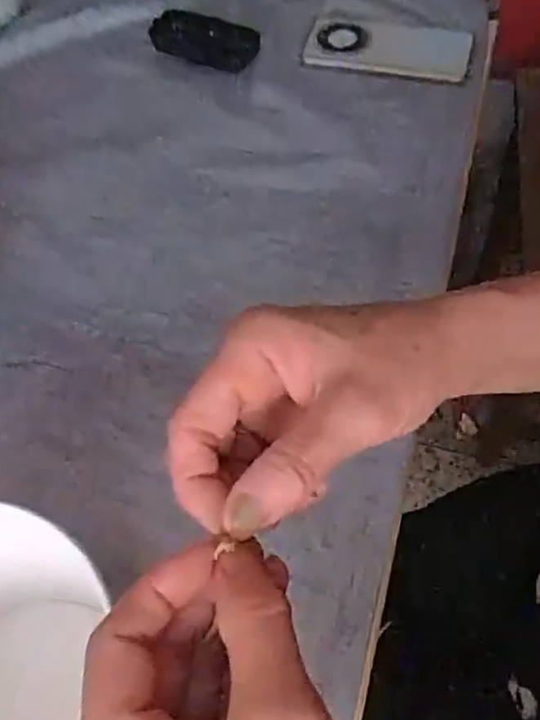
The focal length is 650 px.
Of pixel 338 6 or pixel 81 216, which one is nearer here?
pixel 81 216

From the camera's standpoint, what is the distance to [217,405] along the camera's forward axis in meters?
0.246

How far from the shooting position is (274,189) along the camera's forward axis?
552mm

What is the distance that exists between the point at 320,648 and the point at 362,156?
397 millimetres

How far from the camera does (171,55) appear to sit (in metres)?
0.626

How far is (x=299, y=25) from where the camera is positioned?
63.7 cm

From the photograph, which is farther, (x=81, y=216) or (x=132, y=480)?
(x=81, y=216)

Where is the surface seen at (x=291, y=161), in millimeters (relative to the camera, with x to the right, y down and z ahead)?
(19, -173, 564)

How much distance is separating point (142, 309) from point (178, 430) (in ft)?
0.878

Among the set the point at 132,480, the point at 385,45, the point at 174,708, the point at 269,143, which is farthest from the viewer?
the point at 385,45

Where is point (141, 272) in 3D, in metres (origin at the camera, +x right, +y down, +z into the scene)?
(-0.101, -0.069, 0.518)

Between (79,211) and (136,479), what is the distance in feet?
0.812

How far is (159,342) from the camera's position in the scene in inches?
18.84

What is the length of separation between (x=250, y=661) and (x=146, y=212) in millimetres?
422

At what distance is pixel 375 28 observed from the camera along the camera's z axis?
637 mm

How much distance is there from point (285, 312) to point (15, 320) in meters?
0.306

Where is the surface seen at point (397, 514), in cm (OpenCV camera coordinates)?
(7.9, 9.5, 39.3)

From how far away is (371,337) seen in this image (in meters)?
0.248

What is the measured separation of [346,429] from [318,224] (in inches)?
12.81

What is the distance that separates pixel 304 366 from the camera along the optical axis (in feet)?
0.805

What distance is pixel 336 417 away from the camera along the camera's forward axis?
0.233 metres

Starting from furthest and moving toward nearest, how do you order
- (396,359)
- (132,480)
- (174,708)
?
(132,480), (396,359), (174,708)

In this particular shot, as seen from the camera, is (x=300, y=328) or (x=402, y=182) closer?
(x=300, y=328)
